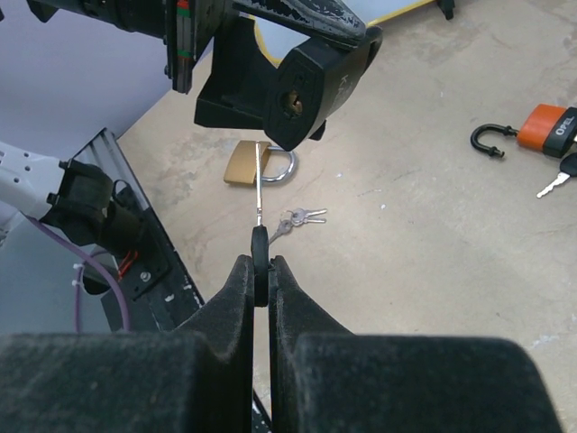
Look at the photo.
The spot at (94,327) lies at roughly 21 in from the camera.
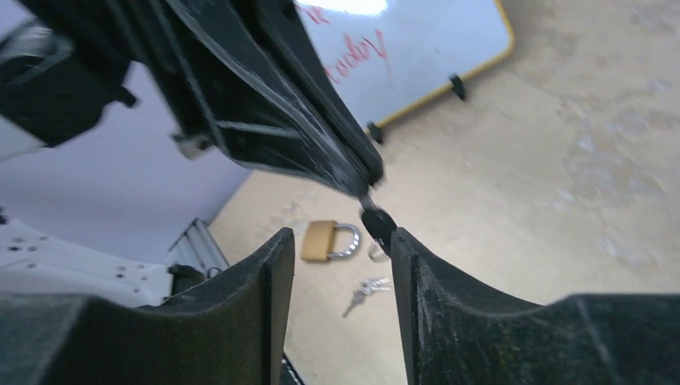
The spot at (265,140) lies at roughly 7 in from the camera.
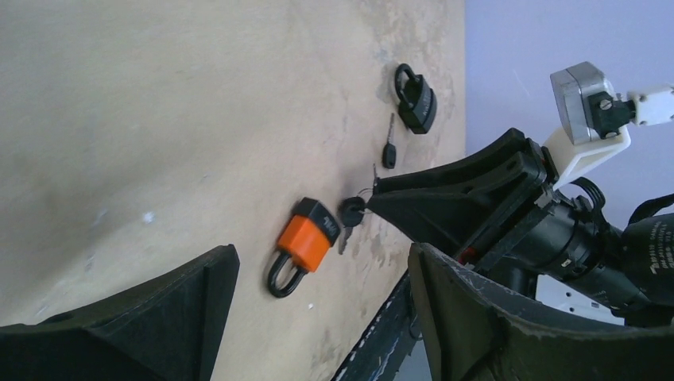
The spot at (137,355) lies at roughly 3 in from the camera.
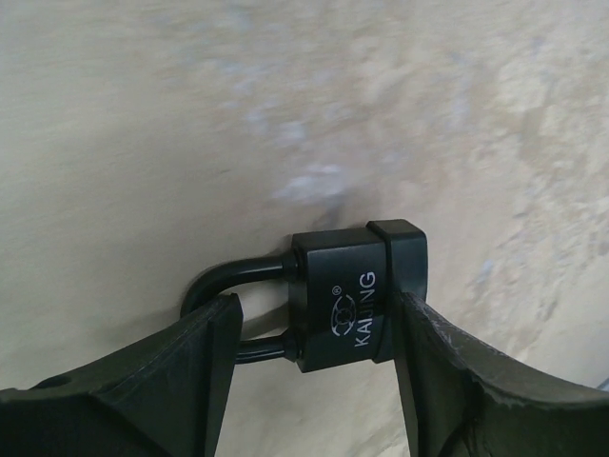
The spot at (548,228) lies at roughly 10 in from the camera.
